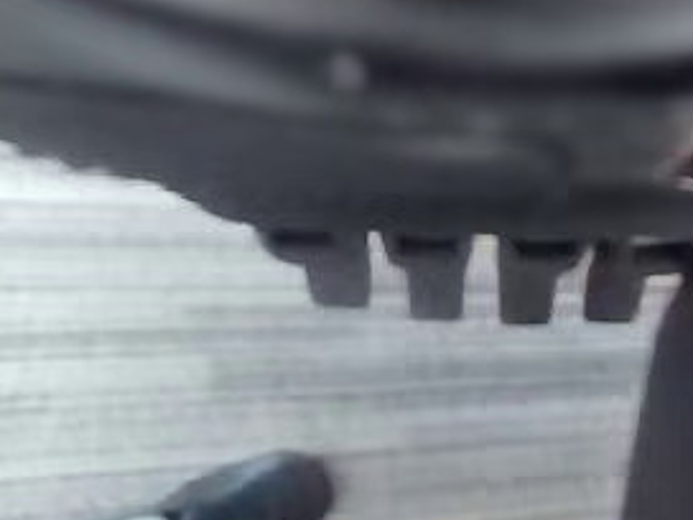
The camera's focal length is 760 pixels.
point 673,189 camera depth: 6.0cm
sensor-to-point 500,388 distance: 62.9cm
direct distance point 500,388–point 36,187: 37.9cm
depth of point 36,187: 61.4cm
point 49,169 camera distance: 62.0cm
